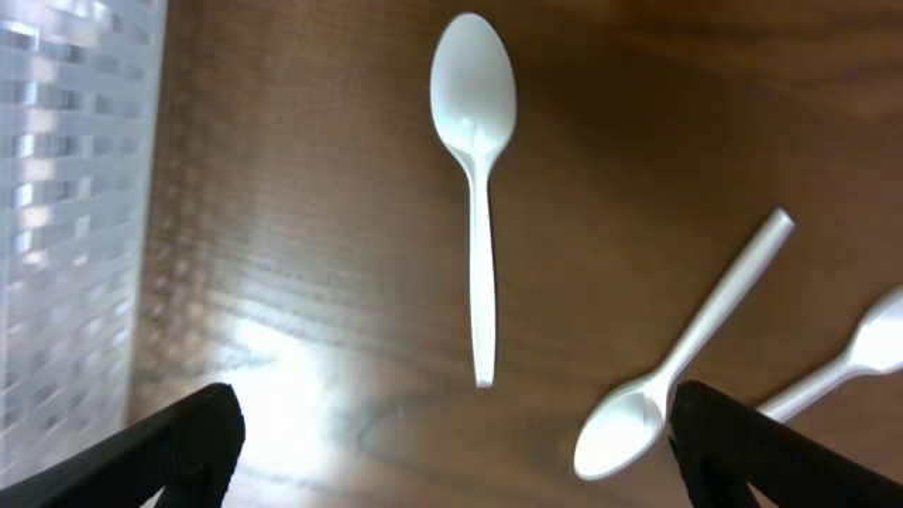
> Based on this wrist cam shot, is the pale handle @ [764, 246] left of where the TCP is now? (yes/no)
no
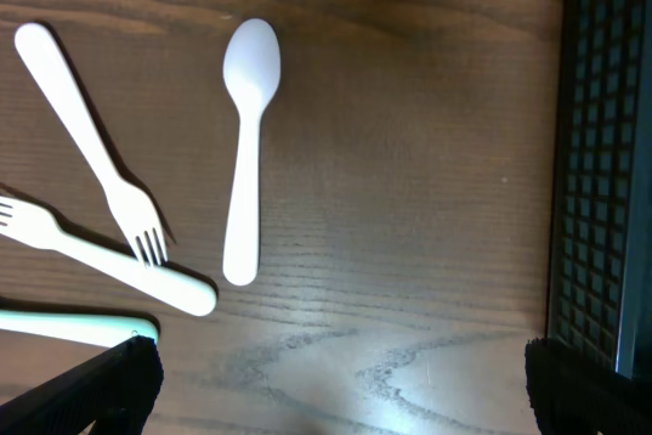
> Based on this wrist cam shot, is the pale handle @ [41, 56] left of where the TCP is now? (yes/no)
yes
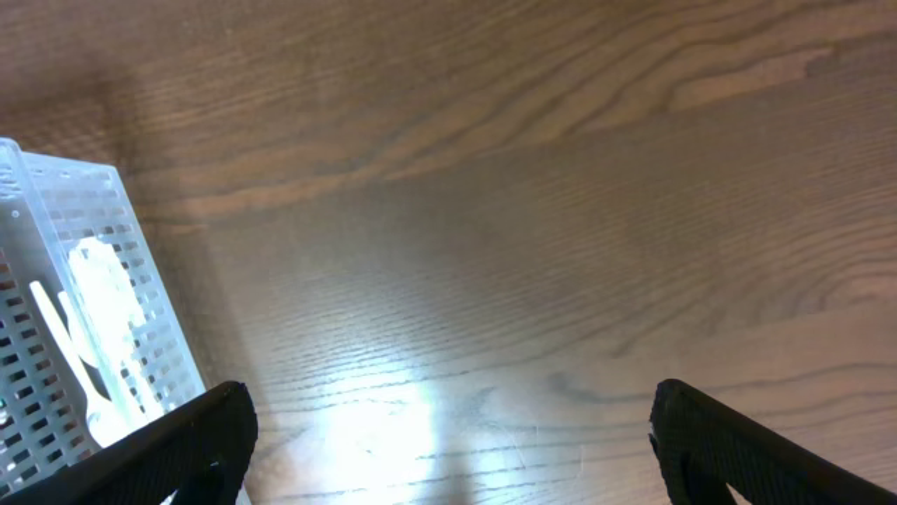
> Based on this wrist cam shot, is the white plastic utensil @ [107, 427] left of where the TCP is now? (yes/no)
yes
